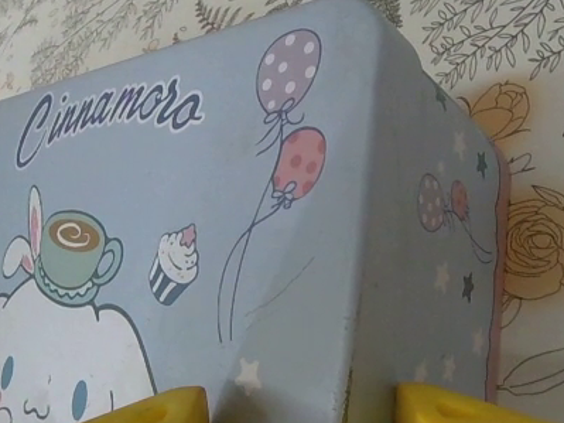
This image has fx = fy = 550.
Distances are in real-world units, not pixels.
* **Euclidean the spot at pixel 513,9–the spot at pixel 286,169:** 10.6 centimetres
* **Distance (the spot at pixel 349,354, the spot at pixel 450,201):** 4.7 centimetres
* **lens-to-spot at pixel 286,169 distance:** 9.7 centimetres
* **est. distance the spot at pixel 421,26 to the spot at pixel 443,385:** 12.0 centimetres
* **farther from viewpoint the spot at pixel 443,385 vs the spot at pixel 349,354:** the spot at pixel 443,385
* **camera depth of the spot at pixel 421,26:** 17.9 centimetres
